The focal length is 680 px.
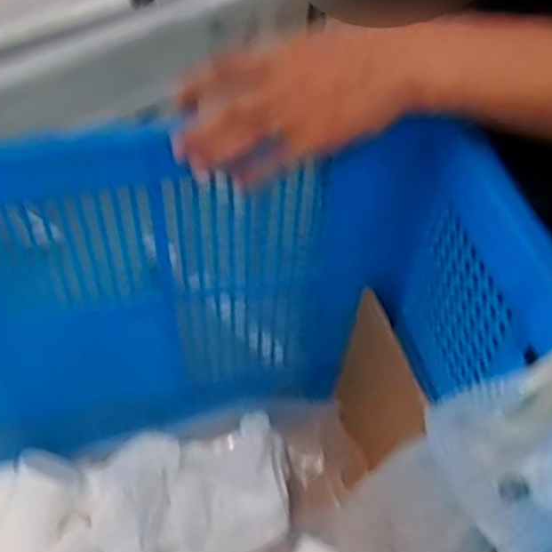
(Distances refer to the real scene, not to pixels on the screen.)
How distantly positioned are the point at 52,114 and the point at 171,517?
2.006 feet

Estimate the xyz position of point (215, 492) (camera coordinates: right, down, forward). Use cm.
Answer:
(-6.8, 24.5, 74.5)

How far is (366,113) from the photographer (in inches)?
18.87

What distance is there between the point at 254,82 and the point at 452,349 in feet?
0.840

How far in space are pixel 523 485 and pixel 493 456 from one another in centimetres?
2.3

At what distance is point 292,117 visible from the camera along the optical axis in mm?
477

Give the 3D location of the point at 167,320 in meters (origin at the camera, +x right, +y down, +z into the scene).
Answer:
(-0.109, 0.045, 0.673)

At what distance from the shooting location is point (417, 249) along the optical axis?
58.3cm

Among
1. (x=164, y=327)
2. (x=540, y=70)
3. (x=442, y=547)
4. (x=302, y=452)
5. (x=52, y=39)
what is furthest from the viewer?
(x=52, y=39)

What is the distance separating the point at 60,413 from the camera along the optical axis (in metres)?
0.745

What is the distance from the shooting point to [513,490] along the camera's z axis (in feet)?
1.380

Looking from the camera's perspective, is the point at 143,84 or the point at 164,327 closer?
the point at 164,327

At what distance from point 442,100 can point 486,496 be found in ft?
0.837

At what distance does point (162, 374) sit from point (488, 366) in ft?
1.207

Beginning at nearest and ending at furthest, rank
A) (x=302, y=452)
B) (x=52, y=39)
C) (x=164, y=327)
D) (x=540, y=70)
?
(x=540, y=70) → (x=164, y=327) → (x=302, y=452) → (x=52, y=39)

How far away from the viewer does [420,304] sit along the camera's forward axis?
594 mm

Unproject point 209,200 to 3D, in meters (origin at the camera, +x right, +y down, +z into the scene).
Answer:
(-0.055, -0.061, 0.562)

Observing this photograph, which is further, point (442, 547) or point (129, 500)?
point (129, 500)

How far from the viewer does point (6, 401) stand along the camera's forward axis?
70.5cm

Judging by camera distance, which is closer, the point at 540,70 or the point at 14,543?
the point at 540,70

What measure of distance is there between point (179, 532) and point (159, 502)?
0.040m

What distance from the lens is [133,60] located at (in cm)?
100.4

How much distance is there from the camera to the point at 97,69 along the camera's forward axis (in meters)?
0.999
